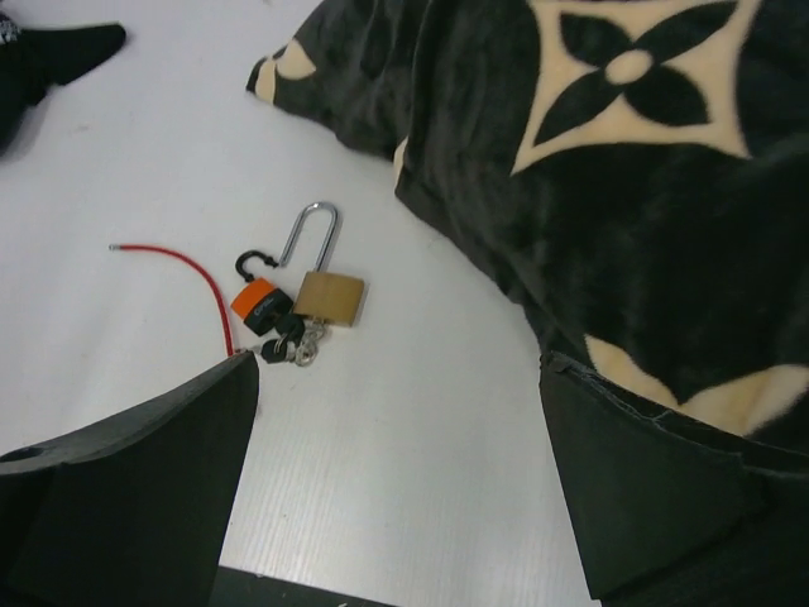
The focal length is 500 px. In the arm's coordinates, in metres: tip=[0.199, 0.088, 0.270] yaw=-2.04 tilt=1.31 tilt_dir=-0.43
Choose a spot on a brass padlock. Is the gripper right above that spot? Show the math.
Brass padlock: at (330, 297)
Spot straight below the gripper: (453, 461)
Gap right in the image ≈ -0.104 m
Gap up in the image ≈ 0.143 m
Image right, in the arm's axes = (cos(yaw), sin(yaw)) = (cos(-2.04), sin(-2.04)) = (-0.452, -0.892)
Image up, in the arm's axes = (-sin(yaw), cos(yaw)) = (0.892, -0.452)
Move = gap right × image right + gap up × image up = -0.104 × (-0.452, -0.892) + 0.143 × (0.892, -0.452) = (0.175, 0.028) m
Target = tip + move = (0.199, 0.088) + (0.175, 0.028) = (0.374, 0.116) m
Length of the move = √(0.175² + 0.028²) = 0.177 m
Lined up (within 0.02 m)? 0.177 ≥ 0.02, so no
